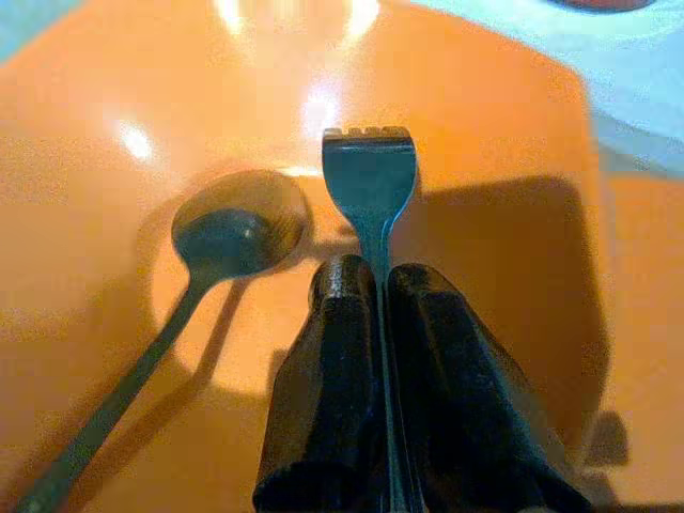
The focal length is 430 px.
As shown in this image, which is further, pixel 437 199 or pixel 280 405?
pixel 437 199

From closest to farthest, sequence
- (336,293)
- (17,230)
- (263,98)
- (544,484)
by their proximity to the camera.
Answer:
(544,484) → (336,293) → (17,230) → (263,98)

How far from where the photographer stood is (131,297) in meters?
0.142

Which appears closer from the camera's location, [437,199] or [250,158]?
[437,199]

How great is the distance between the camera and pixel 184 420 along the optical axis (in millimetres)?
123

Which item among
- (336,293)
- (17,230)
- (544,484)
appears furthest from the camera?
(17,230)

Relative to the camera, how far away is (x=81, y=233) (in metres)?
0.140

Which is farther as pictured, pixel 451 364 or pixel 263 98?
pixel 263 98

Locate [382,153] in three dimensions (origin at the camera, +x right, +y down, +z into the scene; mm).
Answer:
(12, -30, 135)

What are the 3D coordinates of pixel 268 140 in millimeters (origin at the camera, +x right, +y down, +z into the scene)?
(-27, -42, 163)

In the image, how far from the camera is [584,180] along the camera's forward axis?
0.370 feet

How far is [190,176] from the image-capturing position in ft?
0.526

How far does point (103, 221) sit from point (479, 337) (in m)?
0.129

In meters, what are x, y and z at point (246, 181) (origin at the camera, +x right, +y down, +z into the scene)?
(-0.034, -0.025, 0.155)

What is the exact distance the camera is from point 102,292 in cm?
13.8

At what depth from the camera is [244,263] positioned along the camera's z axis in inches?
5.54

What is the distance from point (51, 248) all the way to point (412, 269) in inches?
4.42

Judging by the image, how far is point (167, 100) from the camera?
0.154 meters

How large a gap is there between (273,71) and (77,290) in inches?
3.84

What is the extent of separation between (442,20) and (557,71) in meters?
0.037

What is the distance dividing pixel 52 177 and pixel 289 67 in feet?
0.281

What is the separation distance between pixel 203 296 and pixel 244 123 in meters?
0.066

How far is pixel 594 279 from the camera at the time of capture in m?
0.100
